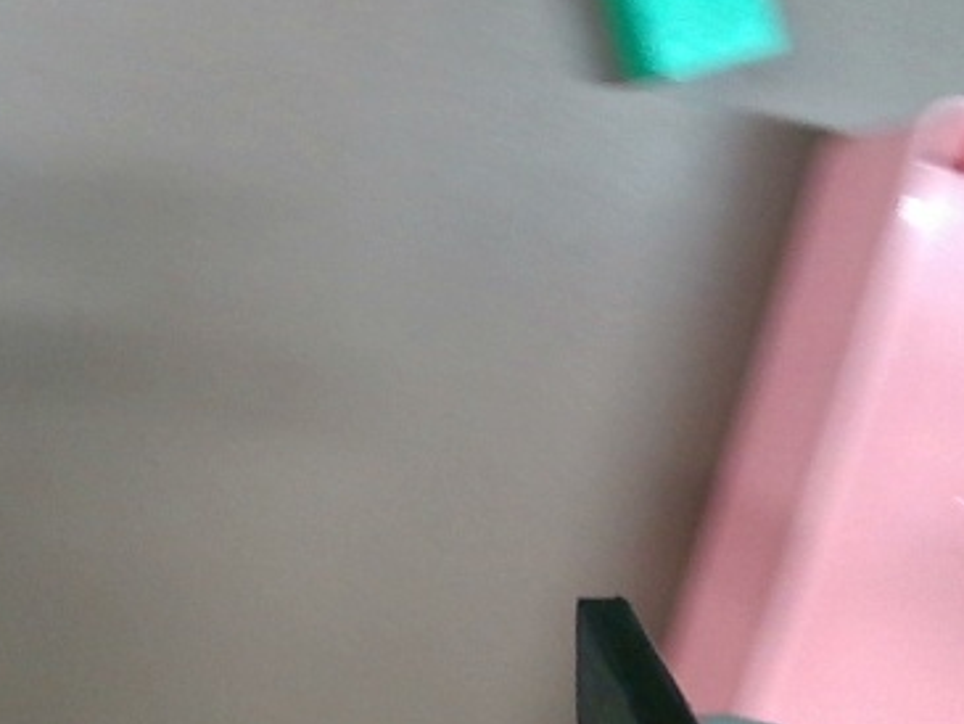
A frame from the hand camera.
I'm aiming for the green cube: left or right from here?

Right.

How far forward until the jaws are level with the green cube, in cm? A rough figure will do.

25 centimetres.

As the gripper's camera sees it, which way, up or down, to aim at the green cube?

Up.

